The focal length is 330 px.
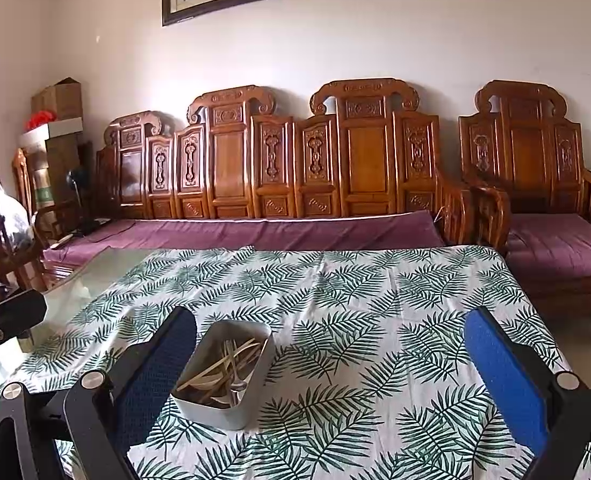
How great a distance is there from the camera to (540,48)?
1.105m

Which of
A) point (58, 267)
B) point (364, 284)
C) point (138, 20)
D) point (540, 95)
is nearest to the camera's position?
point (364, 284)

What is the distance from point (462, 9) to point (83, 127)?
8.190ft

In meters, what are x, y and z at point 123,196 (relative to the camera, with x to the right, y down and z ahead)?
(-1.111, -0.259, 1.910)

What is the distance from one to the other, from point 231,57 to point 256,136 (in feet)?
1.554

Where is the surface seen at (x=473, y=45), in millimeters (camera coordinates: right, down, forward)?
(836, -934, 1221)

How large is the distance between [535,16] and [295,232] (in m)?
1.654

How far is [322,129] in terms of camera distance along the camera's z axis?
4.989 feet

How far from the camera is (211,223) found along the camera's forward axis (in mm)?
1638

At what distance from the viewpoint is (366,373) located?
1.684ft

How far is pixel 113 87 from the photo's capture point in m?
1.781

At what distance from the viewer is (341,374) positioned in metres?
0.518

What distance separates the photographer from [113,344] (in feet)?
2.052

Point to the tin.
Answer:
(224, 405)

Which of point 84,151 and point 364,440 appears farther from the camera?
point 84,151

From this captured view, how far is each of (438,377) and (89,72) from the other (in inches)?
100.52

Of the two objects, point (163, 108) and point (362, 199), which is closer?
point (362, 199)

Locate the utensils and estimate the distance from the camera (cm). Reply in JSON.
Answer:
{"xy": [224, 364], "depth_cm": 53.7}

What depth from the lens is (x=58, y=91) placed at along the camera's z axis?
162.9cm
